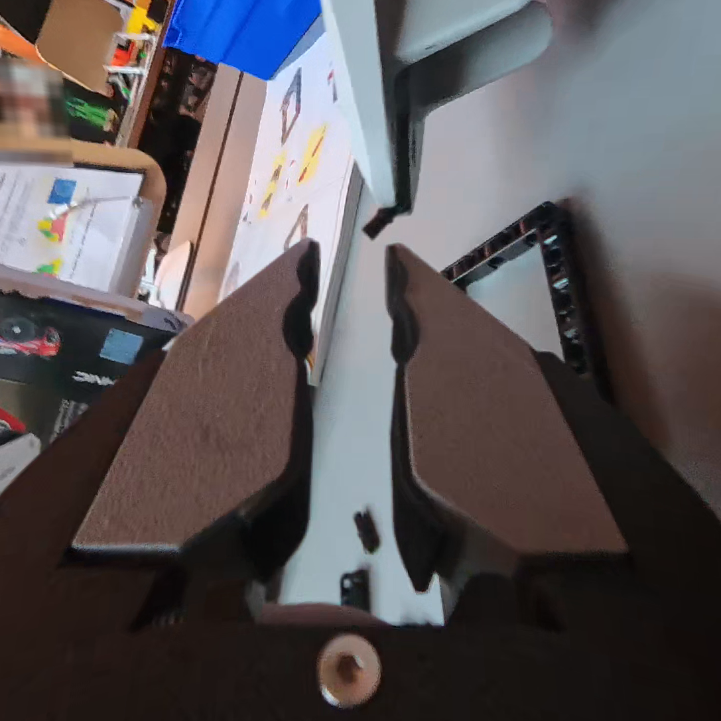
I'd like the distance from the camera to the surface at (269, 209). -> Around 39.0 cm
What's the distance from my viewpoint to the surface at (376, 502)? -> Around 21.9 cm
Work out how far the surface at (117, 570) is from the camera's viewpoint. -> Around 6.5 cm
Estimate the camera's range to the surface at (621, 345). -> Around 14.4 cm
Where along the depth axis is the surface at (541, 70), counting from the camera? -> Around 18.9 cm
which is nearer, the surface at (188, 458) or the surface at (565, 67) -> The surface at (188, 458)
Quick check: how far is the surface at (269, 209) from the surface at (621, 345)? -> Around 30.3 cm
